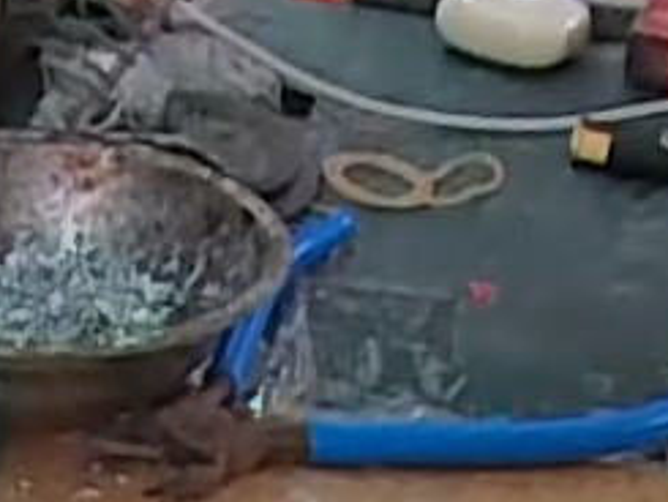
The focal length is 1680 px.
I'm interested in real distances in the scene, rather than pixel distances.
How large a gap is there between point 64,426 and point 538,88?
289 mm

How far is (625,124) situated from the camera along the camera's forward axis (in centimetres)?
59.7

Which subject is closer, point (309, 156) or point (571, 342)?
point (571, 342)

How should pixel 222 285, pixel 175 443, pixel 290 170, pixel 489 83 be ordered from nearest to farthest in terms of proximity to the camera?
pixel 175 443
pixel 222 285
pixel 290 170
pixel 489 83

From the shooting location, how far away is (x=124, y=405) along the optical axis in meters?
0.403

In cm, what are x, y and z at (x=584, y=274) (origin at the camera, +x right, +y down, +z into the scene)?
(7.4, 0.7, 52.3)

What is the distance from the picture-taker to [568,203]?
1.847ft

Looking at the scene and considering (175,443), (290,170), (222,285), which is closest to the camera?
(175,443)

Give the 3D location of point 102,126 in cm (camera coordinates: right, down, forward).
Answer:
(-7.3, -4.0, 53.1)

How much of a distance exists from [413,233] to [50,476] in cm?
17.8

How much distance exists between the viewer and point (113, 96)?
0.536 meters

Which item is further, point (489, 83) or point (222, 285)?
point (489, 83)

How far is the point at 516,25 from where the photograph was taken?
655 mm

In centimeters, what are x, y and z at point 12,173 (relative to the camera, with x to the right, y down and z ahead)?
(-9.2, -2.2, 47.5)

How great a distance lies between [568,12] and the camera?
2.173 ft

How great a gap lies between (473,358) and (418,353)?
0.015 meters

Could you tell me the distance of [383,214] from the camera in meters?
0.538

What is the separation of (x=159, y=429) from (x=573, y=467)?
0.103 meters

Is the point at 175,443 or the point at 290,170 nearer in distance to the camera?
the point at 175,443

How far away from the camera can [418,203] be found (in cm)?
55.5

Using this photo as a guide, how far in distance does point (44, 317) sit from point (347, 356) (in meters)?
0.084

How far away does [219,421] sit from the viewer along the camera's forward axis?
1.332ft

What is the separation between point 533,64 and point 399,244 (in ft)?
0.522
